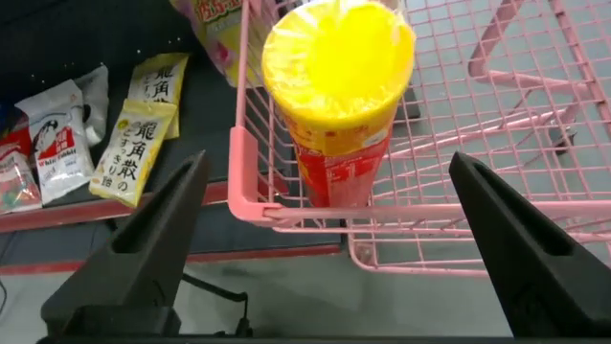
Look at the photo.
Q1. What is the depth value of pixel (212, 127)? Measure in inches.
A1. About 21.4 inches from the camera.

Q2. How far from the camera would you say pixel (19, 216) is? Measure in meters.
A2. Depth: 0.618 meters.

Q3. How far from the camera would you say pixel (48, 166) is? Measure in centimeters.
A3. Close to 59.2 centimeters.

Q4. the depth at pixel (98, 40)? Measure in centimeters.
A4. Approximately 59.4 centimeters.

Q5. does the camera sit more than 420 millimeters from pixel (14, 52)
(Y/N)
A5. Y

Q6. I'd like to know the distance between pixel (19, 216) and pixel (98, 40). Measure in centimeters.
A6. Roughly 38.0 centimeters in a straight line.

